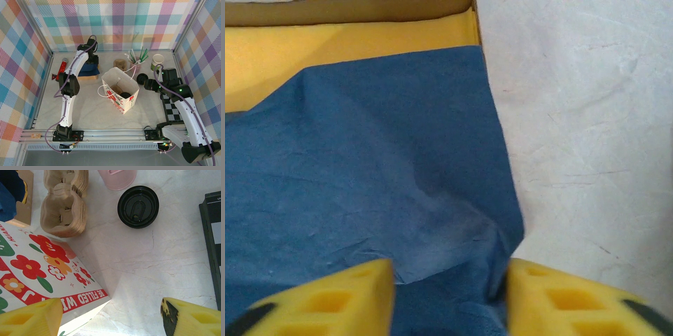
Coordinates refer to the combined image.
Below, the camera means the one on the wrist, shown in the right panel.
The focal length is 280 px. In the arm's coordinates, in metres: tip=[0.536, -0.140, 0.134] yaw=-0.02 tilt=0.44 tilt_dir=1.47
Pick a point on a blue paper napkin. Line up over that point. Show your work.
Blue paper napkin: at (365, 175)
Where the gripper would land: (440, 214)
Gap right in the picture ≈ -0.041 m
Gap up in the picture ≈ 0.031 m
Picture right, in the arm's axes = (cos(yaw), sin(yaw)) = (cos(-0.02), sin(-0.02)) = (1.000, -0.020)
Picture up, in the arm's axes = (-sin(yaw), cos(yaw)) = (0.020, 1.000)
Move = gap right × picture right + gap up × picture up = -0.041 × (1.000, -0.020) + 0.031 × (0.020, 1.000) = (-0.040, 0.032) m
Goal = tip + move = (0.536, -0.140) + (-0.040, 0.032) = (0.496, -0.108) m
Length of the move = √((-0.040)² + 0.032²) = 0.051 m
Lined up before the move (within 0.02 m)? 0.051 ≥ 0.02, so no
